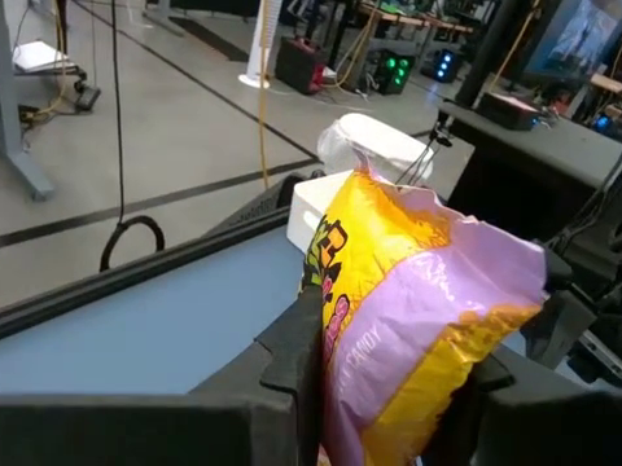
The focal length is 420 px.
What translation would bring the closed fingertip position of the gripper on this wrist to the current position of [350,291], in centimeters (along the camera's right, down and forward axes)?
(-0.4, -0.9, -2.9)

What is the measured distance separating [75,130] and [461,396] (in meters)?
2.794

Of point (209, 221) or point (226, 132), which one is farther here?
point (226, 132)

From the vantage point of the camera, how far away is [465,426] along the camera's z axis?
0.062 m

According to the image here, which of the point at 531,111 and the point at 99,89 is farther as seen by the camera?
the point at 99,89

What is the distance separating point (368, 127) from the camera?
1.861 m

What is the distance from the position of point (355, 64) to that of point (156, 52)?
1.990m

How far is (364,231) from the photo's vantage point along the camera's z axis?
0.087 m

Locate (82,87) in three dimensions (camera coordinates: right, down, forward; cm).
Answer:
(-150.1, -95.6, 275.7)

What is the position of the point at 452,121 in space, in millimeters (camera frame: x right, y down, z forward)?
(354, -280, 1044)

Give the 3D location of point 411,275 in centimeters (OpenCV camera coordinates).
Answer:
(1.7, 0.7, 7.1)

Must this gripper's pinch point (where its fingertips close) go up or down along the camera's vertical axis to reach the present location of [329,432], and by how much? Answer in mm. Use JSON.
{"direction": "down", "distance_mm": 17}

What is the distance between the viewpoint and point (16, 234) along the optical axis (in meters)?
1.642

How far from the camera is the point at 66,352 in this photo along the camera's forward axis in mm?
385

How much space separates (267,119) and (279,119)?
0.111m

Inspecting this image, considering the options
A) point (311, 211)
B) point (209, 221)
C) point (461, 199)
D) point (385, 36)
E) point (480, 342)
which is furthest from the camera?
point (385, 36)

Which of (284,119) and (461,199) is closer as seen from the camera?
(461,199)

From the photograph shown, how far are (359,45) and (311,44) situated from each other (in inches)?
23.53

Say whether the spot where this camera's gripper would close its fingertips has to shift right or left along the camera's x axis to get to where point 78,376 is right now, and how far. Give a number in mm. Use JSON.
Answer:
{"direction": "left", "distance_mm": 217}

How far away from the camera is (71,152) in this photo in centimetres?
222.2

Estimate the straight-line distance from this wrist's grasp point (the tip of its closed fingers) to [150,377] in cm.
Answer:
34.2

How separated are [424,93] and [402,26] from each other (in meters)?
0.972

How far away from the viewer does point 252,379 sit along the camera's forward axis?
6.0 centimetres

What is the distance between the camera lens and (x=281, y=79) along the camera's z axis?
13.526 ft

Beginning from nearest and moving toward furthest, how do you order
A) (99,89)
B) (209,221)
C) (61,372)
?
(61,372)
(209,221)
(99,89)

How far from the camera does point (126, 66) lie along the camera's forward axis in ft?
11.275

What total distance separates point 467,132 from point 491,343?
3.493 ft
